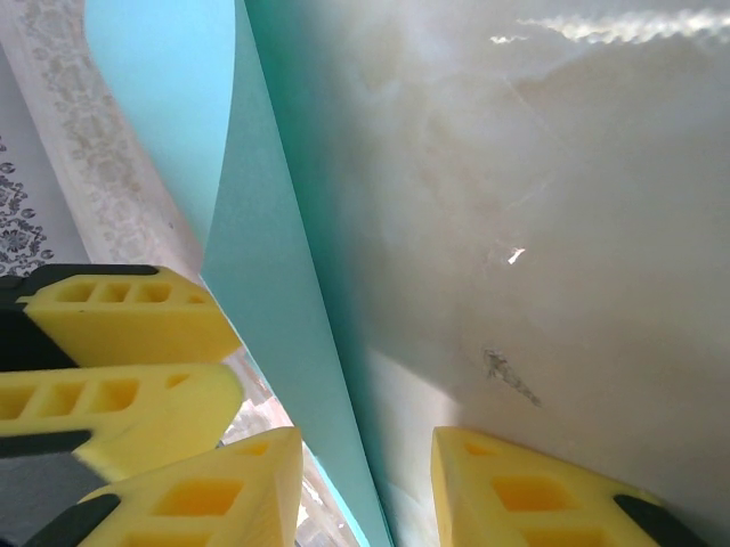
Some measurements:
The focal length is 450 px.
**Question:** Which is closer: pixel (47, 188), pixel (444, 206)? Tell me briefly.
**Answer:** Pixel (444, 206), by the look of it.

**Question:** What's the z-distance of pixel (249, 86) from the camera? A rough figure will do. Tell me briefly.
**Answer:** Pixel (249, 86) sits about 4 inches away.

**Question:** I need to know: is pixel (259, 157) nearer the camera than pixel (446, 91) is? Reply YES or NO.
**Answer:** NO

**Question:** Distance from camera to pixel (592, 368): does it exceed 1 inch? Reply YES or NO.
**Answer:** YES

